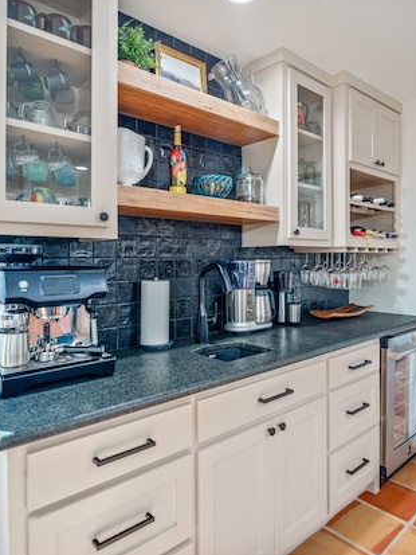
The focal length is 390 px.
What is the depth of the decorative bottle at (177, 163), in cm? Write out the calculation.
Edges: (179, 125), (177, 193)
True span: about 30.8 cm
Span in the image = sqrt((179 - 177)^2 + (193 - 125)^2) = 68 px
Depth = focal length * true span / span in the image = 390 * 30.8 / 68 = 176.6 cm
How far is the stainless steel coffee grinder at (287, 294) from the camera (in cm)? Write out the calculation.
Edges: (286, 271), (289, 324)
True span: about 32.1 cm
Span in the image = sqrt((289 - 286)^2 + (324 - 271)^2) = 53 px
Depth = focal length * true span / span in the image = 390 * 32.1 / 53 = 236.2 cm
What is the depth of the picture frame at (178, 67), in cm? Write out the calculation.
Edges: (155, 43), (207, 91)
True span: about 31.8 cm
Span in the image = sqrt((207 - 155)^2 + (91 - 43)^2) = 71 px
Depth = focal length * true span / span in the image = 390 * 31.8 / 71 = 174.7 cm
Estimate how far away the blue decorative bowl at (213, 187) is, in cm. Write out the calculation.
Edges: (192, 184), (234, 186)
True span: about 20.7 cm
Span in the image = sqrt((234 - 192)^2 + (186 - 184)^2) = 42 px
Depth = focal length * true span / span in the image = 390 * 20.7 / 42 = 192.2 cm
